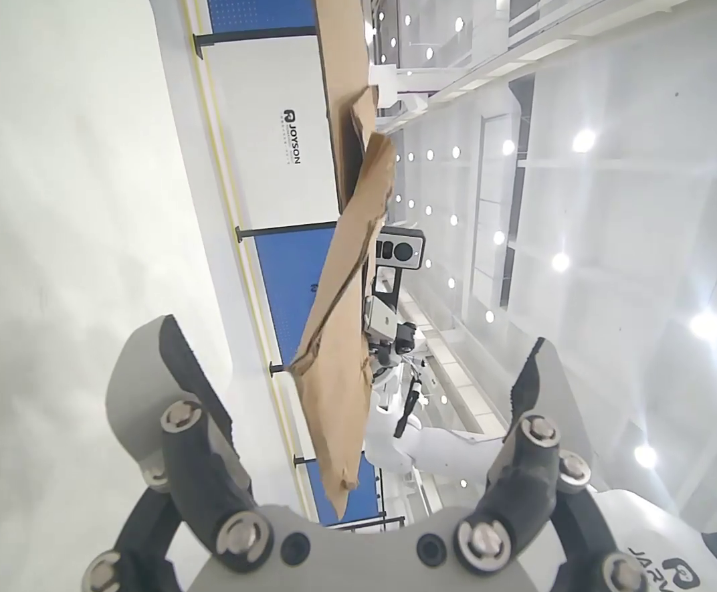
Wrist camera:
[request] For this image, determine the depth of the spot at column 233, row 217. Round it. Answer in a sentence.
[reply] The spot at column 233, row 217 has a depth from the camera of 2.8 meters.
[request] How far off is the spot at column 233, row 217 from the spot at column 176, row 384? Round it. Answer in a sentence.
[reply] The straight-line distance between the spot at column 176, row 384 and the spot at column 233, row 217 is 3.0 meters.
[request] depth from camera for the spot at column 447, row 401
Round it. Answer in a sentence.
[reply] The scene depth at the spot at column 447, row 401 is 6.3 meters.
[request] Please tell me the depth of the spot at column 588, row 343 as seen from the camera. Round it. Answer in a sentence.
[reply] The estimated depth of the spot at column 588, row 343 from the camera is 4.3 meters.
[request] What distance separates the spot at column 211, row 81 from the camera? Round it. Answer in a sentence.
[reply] The spot at column 211, row 81 lies at roughly 2.5 meters from the camera.
